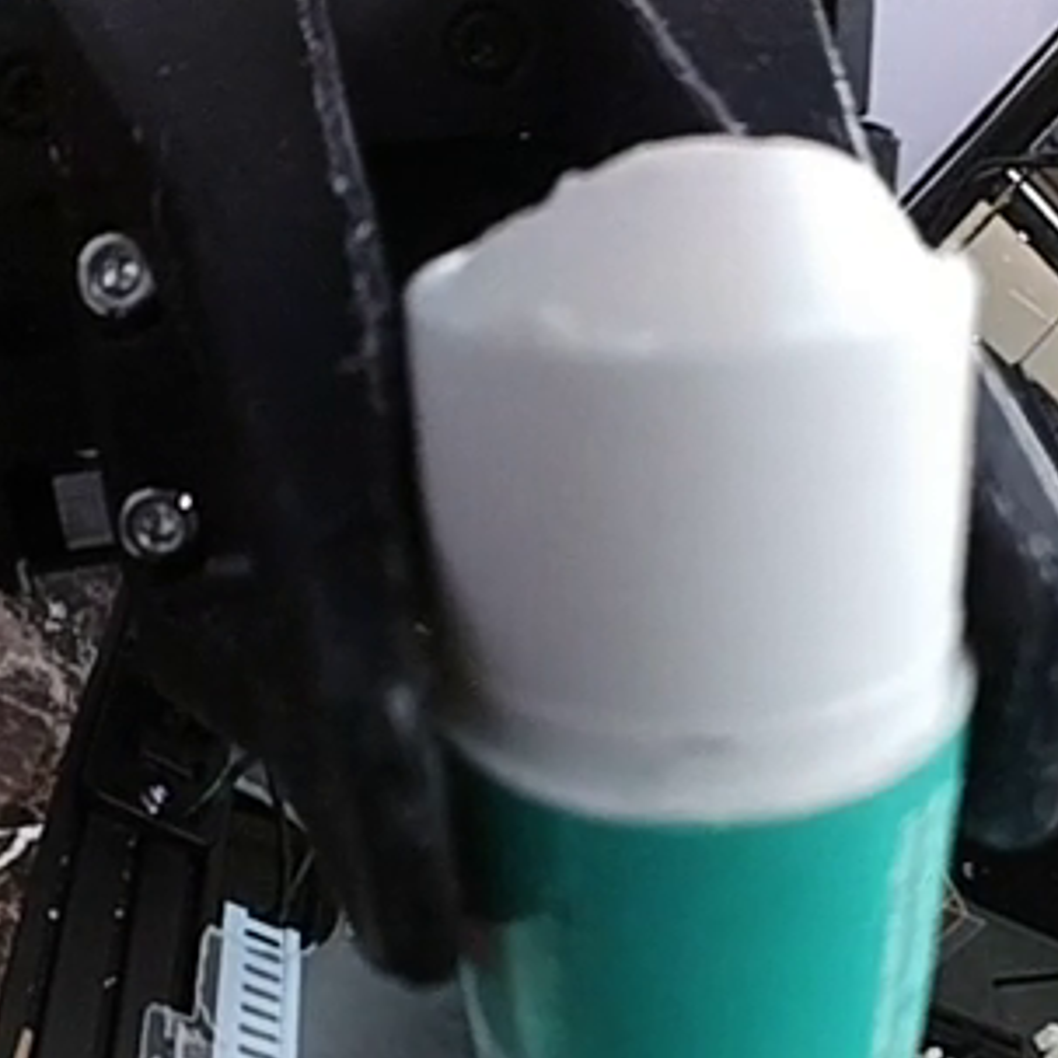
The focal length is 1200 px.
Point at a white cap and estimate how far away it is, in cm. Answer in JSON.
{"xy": [693, 375], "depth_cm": 3.7}
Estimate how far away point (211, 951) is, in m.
0.469
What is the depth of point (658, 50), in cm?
7.6
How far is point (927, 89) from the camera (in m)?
0.696
